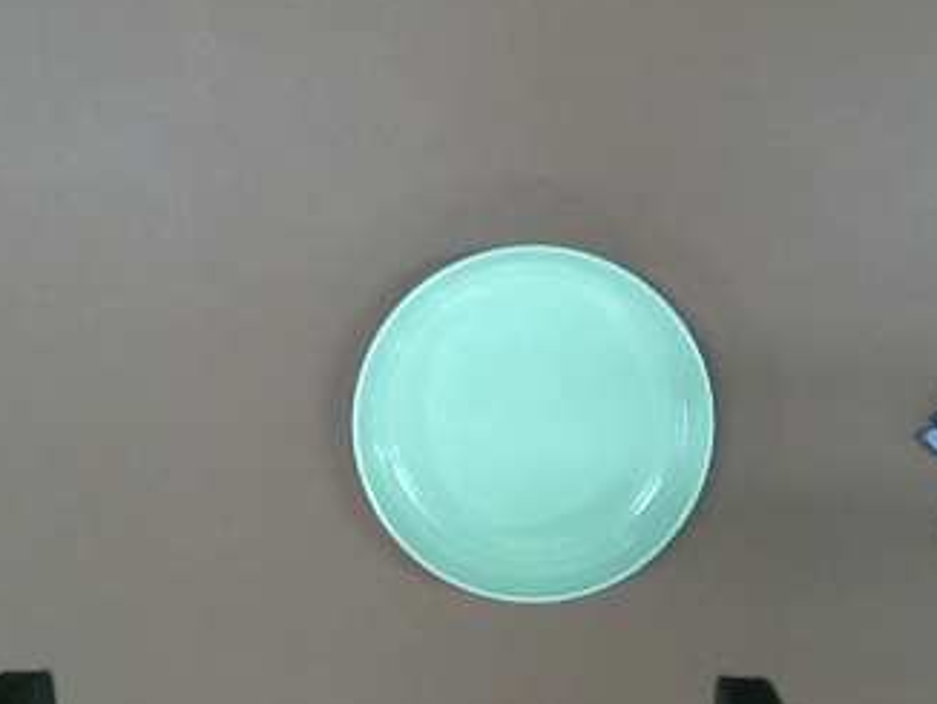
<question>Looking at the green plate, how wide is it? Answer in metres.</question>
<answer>0.202 metres</answer>
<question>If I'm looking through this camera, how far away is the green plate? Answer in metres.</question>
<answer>0.639 metres</answer>
